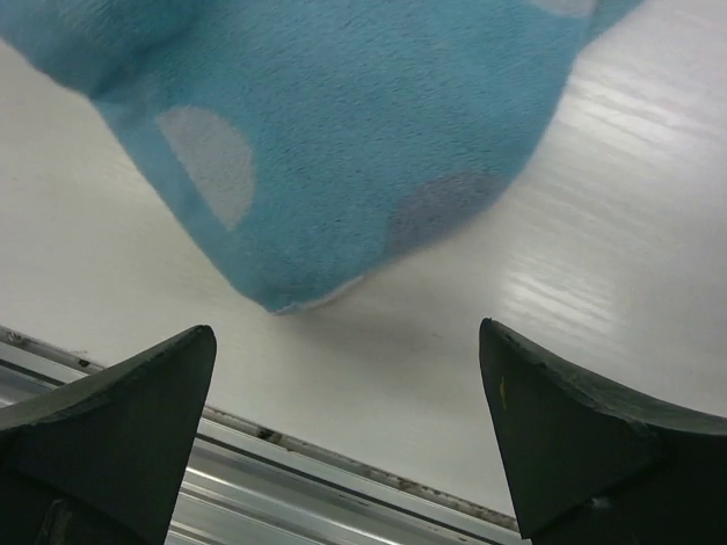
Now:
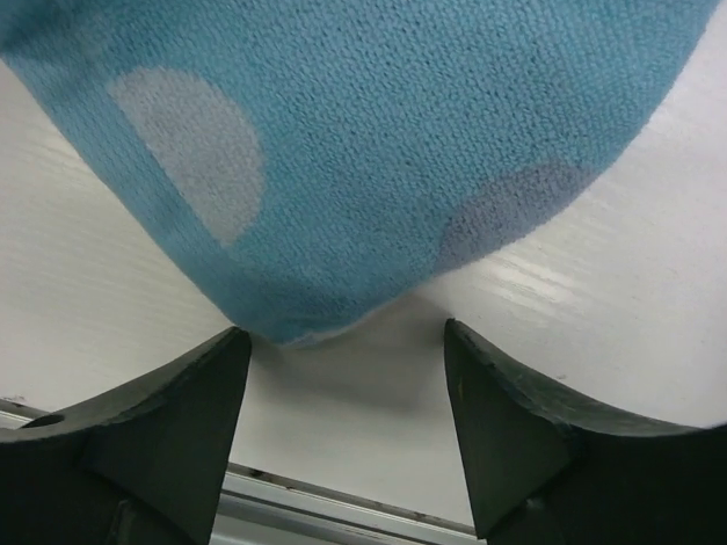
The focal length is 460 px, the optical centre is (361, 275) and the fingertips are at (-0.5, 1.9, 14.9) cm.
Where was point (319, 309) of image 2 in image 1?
[298, 281]
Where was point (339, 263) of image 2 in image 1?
[310, 245]
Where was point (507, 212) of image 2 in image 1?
[436, 209]
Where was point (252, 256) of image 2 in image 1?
[247, 238]
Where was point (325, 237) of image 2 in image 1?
[299, 224]
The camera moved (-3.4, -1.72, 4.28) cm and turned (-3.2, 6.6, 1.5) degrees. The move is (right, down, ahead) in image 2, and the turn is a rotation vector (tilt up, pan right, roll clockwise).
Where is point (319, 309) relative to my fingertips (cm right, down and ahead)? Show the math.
In image 1: (298, 281)
Lens distortion: small
With the camera's turn undone = (298, 281) rotated by (3.2, -6.6, -1.5) degrees = (243, 258)
Disparity in x = 243 - 319 = -76 px
Pixels from centre = 243 - 361 = -118 px
Depth = (focal length · move right - pixels from centre · move ahead) / disparity = (460 · (-3.4) - (-118) · 4.28) / (-76) = (-1564 - (-505.04)) / (-76) = -1058.96 / (-76) = 13.9 cm
Right of the camera = (x - centre x) · depth / focal length = (319 - 361) · 13.9 / 460 = -1.3 cm
Down from the camera = (y - centre y) · depth / focal length = (309 - 275) · 13.9 / 460 = 1.0 cm
From the fingertips = (right, down, depth) - fingertips = (-1.3, 1.0, 13.9) - (-0.5, 1.9, 14.9) = (-0.8, -0.9, -1.0) cm
Between the fingers? maybe
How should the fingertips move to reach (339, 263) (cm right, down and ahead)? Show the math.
In image 1: (310, 245)
Lens distortion: small
With the camera's turn undone = (310, 245) rotated by (3.2, -6.6, -1.5) degrees = (254, 220)
Disparity in x = 254 - 339 = -85 px
Pixels from centre = 254 - 361 = -107 px
Depth = (focal length · move right - pixels from centre · move ahead) / disparity = (460 · (-3.4) - (-107) · 4.28) / (-85) = (-1564 - (-457.96)) / (-85) = -1106.04 / (-85) = 13.0 cm
Right of the camera = (x - centre x) · depth / focal length = (339 - 361) · 13.0 / 460 = -0.6 cm
Down from the camera = (y - centre y) · depth / focal length = (263 - 275) · 13.0 / 460 = -0.3 cm
From the fingertips = (right, down, depth) - fingertips = (-0.6, -0.3, 13.0) - (-0.5, 1.9, 14.9) = (-0.1, -2.2, -1.9) cm
Between the fingers? no
